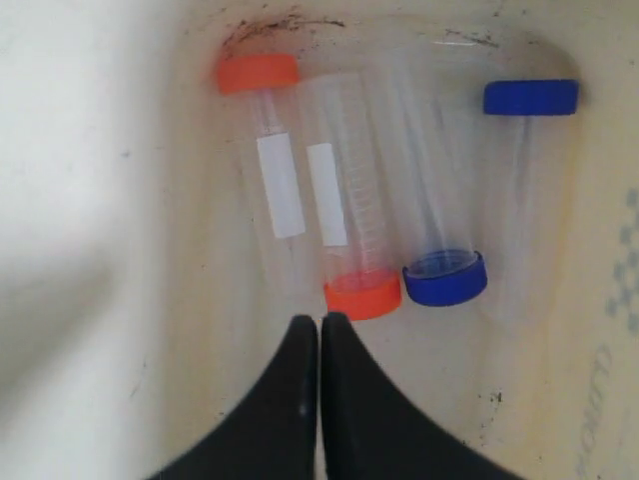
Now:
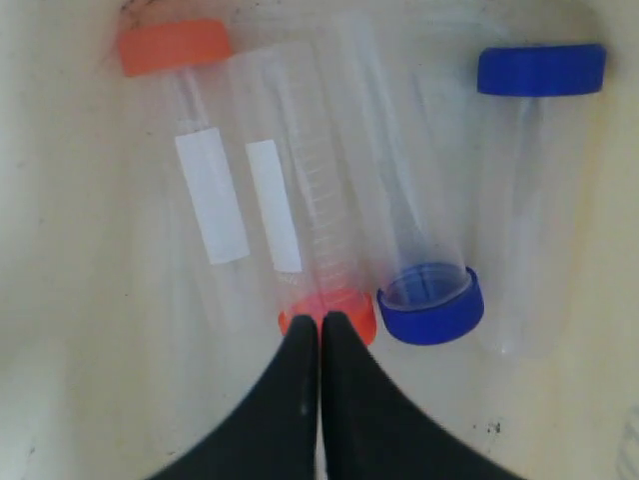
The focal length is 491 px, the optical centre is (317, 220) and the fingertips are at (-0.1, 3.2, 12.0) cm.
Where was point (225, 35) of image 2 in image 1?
[294, 66]
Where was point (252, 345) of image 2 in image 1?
[300, 308]
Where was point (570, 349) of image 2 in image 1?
[557, 318]
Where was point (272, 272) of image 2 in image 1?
[321, 247]
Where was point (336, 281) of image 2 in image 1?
[371, 257]
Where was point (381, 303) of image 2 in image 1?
[405, 274]
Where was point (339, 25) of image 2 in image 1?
[381, 62]
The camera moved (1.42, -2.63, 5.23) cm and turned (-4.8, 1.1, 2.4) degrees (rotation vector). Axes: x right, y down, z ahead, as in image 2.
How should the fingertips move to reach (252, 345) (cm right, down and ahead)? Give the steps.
Same point in image 1: (300, 308)
Lens distortion: small
Without the rotation = (300, 308) rotated by (4.8, -1.1, -2.4) degrees = (294, 267)
Parallax in y = 267 - 345 = -78 px
Pixels from centre = 267 - 220 = 47 px
Depth = (focal length × move down - pixels from centre × move ahead) / parallax = (491 × (-2.63) - 47 × 5.23) / (-78) = (-1291.33 - 245.81) / (-78) = -1537.14 / (-78) = 19.7 cm
Right of the camera = (x - centre x) × depth / focal length = (252 - 317) × 19.7 / 491 = -2.6 cm
Down from the camera = (y - centre y) × depth / focal length = (345 - 220) × 19.7 / 491 = 5.0 cm
From the fingertips = (right, down, depth) - fingertips = (-2.6, 5.0, 19.7) - (-0.1, 3.2, 12.0) = (-2.5, 1.8, 7.7) cm
Between the fingers? no
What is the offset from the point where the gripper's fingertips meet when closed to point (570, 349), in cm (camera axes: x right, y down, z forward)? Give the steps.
Same point in image 1: (557, 318)
Lens distortion: small
Without the rotation = (557, 318) rotated by (4.8, -1.1, -2.4) degrees = (546, 265)
Parallax in y = 265 - 349 = -84 px
Pixels from centre = 265 - 220 = 45 px
Depth = (focal length × move down - pixels from centre × move ahead) / parallax = (491 × (-2.63) - 45 × 5.23) / (-84) = (-1291.33 - 235.35) / (-84) = -1526.68 / (-84) = 18.2 cm
Right of the camera = (x - centre x) × depth / focal length = (570 - 317) × 18.2 / 491 = 9.4 cm
Down from the camera = (y - centre y) × depth / focal length = (349 - 220) × 18.2 / 491 = 4.8 cm
From the fingertips = (right, down, depth) - fingertips = (9.4, 4.8, 18.2) - (-0.1, 3.2, 12.0) = (9.5, 1.6, 6.2) cm
Between the fingers? no
